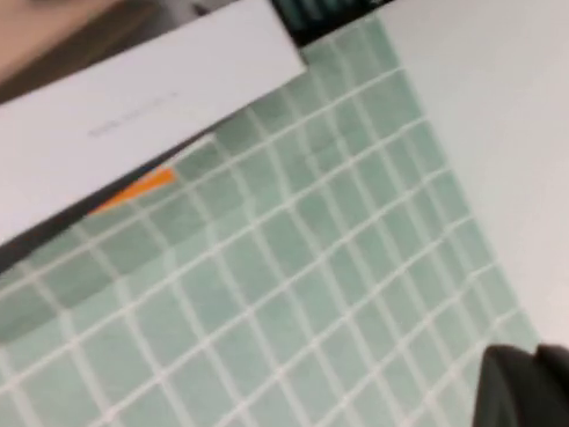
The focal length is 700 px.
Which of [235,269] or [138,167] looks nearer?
[138,167]

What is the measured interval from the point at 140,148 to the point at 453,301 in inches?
14.70

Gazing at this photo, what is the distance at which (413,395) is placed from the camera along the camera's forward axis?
1.836 feet

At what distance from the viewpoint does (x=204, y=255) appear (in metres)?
0.451

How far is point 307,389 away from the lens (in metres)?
0.491

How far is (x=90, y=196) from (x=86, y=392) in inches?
5.34

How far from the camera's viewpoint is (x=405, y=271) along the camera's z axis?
577 mm

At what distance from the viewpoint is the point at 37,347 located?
37.1 centimetres

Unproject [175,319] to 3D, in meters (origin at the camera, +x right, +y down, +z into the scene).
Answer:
(-0.067, 0.066, 0.430)

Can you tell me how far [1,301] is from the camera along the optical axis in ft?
1.189

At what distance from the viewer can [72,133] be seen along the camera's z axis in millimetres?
300

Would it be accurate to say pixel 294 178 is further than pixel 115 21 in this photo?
Yes

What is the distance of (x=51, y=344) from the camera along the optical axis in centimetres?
37.6

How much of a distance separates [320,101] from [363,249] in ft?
0.394

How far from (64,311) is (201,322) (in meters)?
0.092

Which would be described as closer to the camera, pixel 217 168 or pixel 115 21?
pixel 115 21

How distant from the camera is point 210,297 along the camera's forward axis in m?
0.449

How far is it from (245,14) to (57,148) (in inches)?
5.40

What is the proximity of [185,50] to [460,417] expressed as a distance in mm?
400

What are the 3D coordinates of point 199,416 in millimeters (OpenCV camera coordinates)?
(-52, 125, 431)

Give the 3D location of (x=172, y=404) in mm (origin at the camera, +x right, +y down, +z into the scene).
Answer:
(-67, 115, 420)
